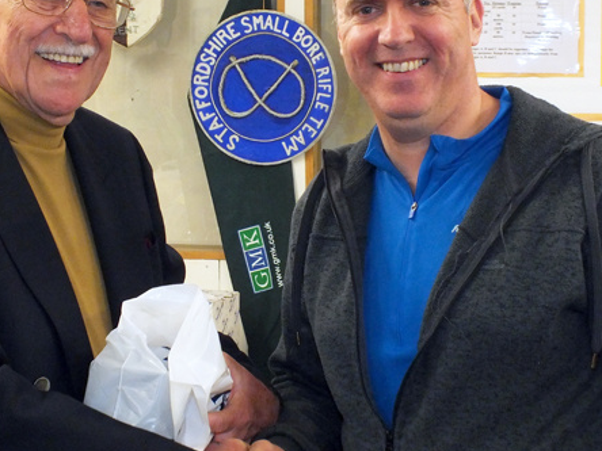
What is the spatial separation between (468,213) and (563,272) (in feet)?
0.49

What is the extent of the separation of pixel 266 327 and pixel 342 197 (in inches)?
47.1

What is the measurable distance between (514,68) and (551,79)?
0.35ft

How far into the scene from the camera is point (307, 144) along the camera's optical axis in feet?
7.87

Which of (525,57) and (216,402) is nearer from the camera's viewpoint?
(216,402)

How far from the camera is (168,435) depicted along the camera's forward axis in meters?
1.23

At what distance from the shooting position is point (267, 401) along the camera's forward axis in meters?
1.46

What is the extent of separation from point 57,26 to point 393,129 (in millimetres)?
537

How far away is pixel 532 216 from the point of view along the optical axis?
1119mm

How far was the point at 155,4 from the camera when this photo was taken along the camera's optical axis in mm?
2420

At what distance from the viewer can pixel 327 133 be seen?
8.21ft

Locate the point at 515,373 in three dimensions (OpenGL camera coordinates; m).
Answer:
(0.29, -0.20, -1.11)

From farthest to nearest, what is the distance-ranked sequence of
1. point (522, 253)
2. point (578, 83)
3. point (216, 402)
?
point (578, 83) > point (216, 402) > point (522, 253)

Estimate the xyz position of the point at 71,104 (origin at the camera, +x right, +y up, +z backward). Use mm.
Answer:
(-360, 189, -1284)

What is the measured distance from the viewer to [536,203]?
1123mm

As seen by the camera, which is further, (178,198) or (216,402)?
(178,198)

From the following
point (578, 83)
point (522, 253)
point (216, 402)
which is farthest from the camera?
point (578, 83)

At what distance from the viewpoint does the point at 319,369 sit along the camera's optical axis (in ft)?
4.80

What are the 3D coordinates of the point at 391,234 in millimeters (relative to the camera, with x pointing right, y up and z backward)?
(139, -15, -1269)

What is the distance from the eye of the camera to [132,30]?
2433 mm

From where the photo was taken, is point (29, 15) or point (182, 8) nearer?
point (29, 15)

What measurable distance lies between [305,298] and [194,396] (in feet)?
0.82

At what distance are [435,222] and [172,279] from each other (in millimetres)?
576
